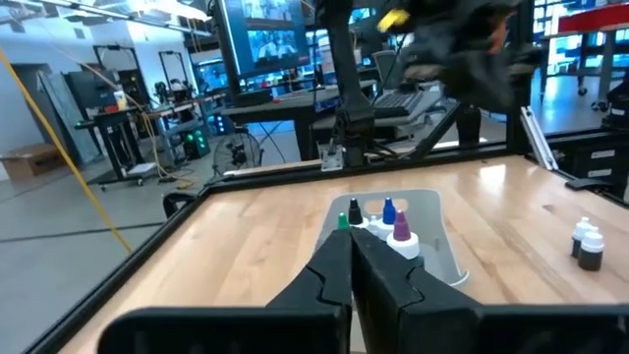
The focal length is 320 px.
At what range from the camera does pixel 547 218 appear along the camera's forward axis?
0.463 meters

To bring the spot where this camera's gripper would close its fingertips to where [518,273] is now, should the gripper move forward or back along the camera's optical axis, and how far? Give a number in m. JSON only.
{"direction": "forward", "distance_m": 0.257}

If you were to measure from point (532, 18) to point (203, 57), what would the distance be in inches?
203.47

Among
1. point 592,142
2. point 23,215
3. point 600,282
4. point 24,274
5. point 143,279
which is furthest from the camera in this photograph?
point 23,215

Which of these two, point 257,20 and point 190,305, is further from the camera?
point 257,20

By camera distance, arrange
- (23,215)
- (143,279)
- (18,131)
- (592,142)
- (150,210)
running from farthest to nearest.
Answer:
(18,131) > (23,215) > (150,210) > (592,142) > (143,279)

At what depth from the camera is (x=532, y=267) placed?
372mm

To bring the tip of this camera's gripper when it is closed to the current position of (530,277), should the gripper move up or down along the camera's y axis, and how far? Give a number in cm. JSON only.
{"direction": "down", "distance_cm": 9.1}

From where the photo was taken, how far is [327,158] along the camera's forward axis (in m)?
0.830

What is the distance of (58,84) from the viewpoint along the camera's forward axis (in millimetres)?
4715

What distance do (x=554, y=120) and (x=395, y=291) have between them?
418.9 cm

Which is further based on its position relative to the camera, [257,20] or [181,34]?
[181,34]

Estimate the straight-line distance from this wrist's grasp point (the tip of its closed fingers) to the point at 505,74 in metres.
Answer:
0.354

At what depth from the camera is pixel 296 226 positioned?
563 millimetres

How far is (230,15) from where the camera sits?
1173mm

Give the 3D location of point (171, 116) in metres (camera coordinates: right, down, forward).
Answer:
(-2.028, -0.892, 4.423)

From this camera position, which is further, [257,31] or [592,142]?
[257,31]

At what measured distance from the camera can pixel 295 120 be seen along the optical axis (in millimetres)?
1187

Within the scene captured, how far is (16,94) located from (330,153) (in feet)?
20.932

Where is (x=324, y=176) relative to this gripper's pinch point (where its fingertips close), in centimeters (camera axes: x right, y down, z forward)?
(0.9, -2.8, 65.6)

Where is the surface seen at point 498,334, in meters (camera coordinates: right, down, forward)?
(0.021, 0.018, 0.036)

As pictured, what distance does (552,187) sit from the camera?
54.9cm

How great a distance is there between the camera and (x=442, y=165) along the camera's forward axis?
731 millimetres

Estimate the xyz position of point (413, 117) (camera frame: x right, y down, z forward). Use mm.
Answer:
(306, -200, 1011)

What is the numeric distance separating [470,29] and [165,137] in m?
4.600

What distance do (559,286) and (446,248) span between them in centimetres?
12.2

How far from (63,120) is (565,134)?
602.3 cm
